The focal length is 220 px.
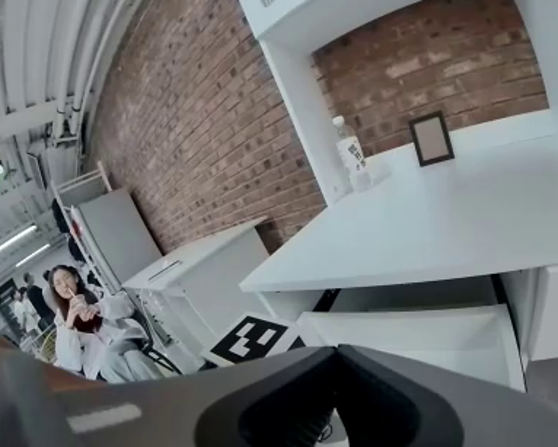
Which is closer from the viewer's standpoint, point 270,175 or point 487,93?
point 487,93

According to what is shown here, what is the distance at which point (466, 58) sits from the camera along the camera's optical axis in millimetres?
426

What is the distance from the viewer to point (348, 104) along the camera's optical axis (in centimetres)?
71.8

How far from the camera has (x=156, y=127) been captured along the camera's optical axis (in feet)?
4.787

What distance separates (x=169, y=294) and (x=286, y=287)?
2.588 ft

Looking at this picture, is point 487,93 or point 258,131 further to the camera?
point 258,131

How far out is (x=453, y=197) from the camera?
0.275m

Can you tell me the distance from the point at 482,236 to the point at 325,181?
464 millimetres

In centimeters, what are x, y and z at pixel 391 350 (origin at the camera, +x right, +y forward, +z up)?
(17.7, 29.7, -21.3)

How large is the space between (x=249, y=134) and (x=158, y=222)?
1.464 metres

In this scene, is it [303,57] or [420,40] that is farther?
[303,57]

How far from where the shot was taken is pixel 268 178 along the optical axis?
3.532 ft

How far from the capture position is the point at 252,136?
102.9cm

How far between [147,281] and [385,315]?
104.7 cm

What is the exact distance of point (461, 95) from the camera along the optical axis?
0.483 meters

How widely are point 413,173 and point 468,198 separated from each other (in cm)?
32.4

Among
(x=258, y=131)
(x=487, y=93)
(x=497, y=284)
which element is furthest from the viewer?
(x=258, y=131)

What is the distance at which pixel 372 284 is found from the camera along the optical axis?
0.212 metres

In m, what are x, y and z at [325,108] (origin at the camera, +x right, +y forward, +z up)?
(0.143, 0.699, 0.397)

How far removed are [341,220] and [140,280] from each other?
1.245 m

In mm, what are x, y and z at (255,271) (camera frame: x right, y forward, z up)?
(-42, 384, -83)

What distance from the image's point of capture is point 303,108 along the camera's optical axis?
23.26 inches

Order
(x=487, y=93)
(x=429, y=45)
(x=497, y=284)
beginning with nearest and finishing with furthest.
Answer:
(x=497, y=284), (x=487, y=93), (x=429, y=45)
